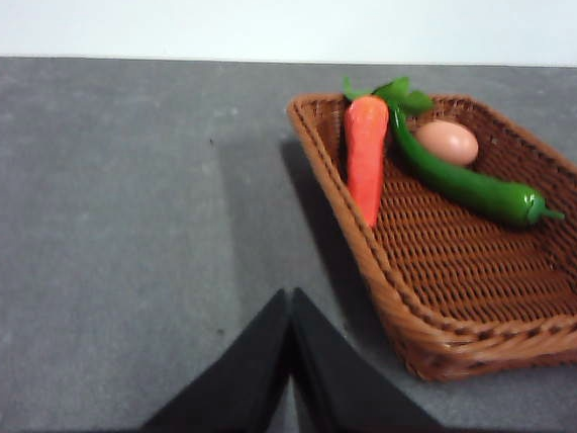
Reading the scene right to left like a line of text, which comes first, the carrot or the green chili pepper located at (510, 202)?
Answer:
the green chili pepper
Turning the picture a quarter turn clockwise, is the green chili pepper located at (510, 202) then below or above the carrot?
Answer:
below
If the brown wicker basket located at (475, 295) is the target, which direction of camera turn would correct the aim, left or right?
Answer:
right
